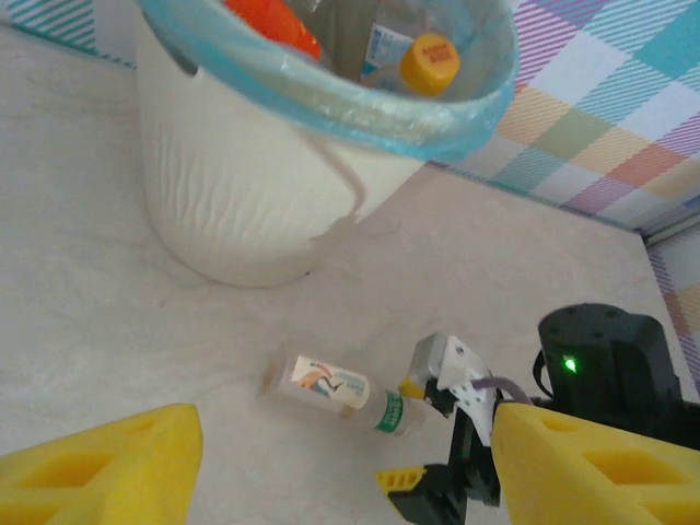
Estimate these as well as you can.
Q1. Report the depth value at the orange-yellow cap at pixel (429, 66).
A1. 9.2 inches

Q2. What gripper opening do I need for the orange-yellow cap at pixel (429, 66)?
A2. 1.2 inches

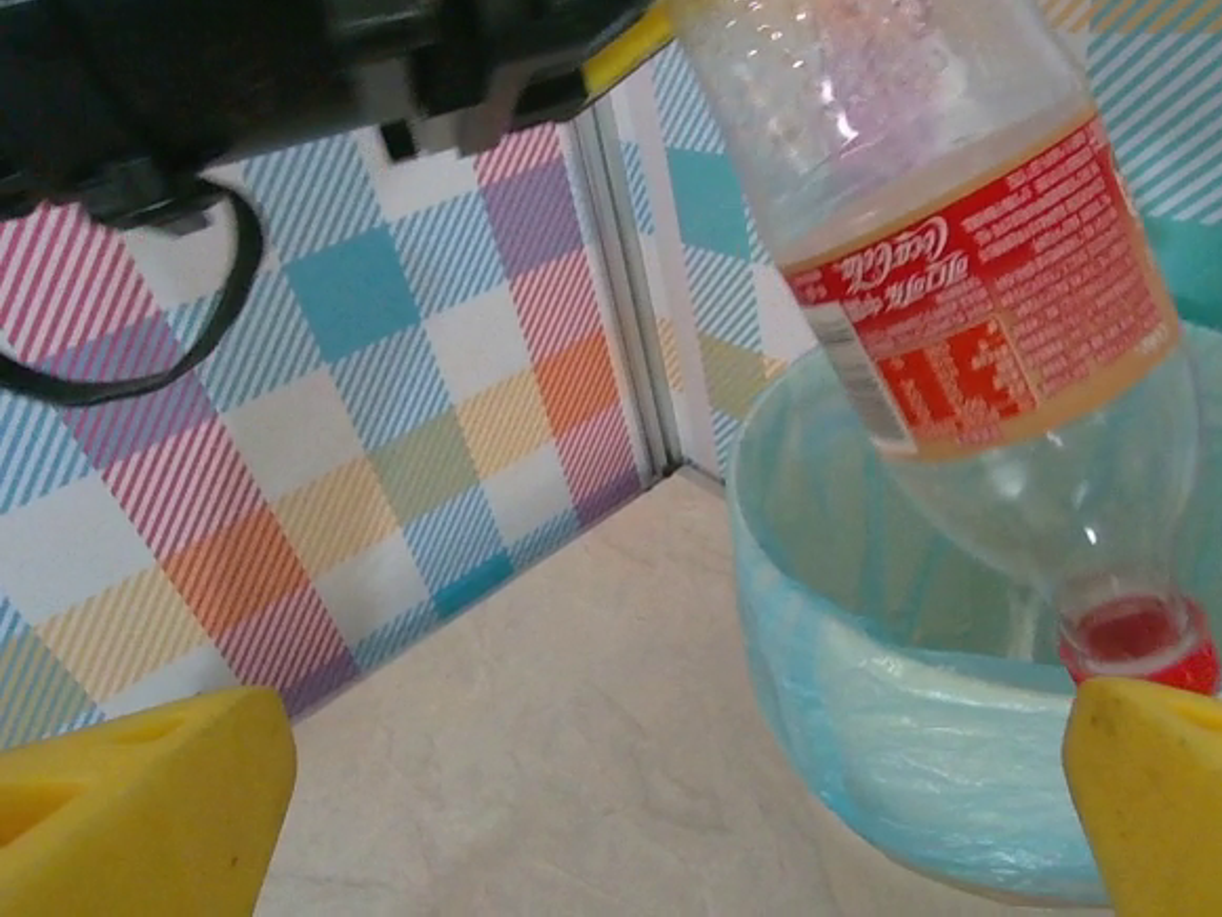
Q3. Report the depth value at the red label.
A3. 5.6 inches

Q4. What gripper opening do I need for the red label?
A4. 2.0 inches

